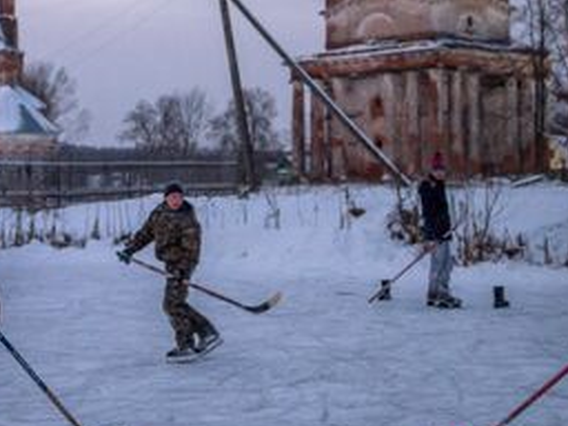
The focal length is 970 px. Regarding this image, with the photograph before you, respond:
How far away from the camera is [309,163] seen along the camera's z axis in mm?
32730

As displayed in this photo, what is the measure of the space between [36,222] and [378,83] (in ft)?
51.3

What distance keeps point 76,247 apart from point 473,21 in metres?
18.9

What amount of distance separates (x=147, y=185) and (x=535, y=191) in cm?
1082

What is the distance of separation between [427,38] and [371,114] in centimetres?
298

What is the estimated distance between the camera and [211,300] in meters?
13.0

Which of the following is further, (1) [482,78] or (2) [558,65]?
(1) [482,78]

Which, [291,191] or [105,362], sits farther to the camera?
[291,191]

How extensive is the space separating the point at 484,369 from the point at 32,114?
4212cm

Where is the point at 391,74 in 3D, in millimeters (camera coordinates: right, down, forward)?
(3322, -4447, 31698)

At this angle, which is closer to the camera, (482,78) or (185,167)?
(185,167)

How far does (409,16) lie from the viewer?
103 feet

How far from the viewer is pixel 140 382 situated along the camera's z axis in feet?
25.2

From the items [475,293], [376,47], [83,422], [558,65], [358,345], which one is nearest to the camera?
[83,422]

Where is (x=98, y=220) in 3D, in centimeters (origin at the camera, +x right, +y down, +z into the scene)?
(-390, 17, 2008)

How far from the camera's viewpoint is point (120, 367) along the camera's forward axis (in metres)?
8.27

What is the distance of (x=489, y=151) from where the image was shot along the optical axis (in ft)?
111

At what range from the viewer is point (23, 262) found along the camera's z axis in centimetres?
1692

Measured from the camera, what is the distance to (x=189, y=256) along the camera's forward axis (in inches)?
343

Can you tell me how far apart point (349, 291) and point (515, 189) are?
6563 mm

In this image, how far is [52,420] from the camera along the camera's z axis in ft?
21.0

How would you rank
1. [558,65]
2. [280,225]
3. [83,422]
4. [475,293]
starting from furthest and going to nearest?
[558,65] > [280,225] > [475,293] > [83,422]

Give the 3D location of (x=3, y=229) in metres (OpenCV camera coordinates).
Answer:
(-5.62, 0.35, 18.88)
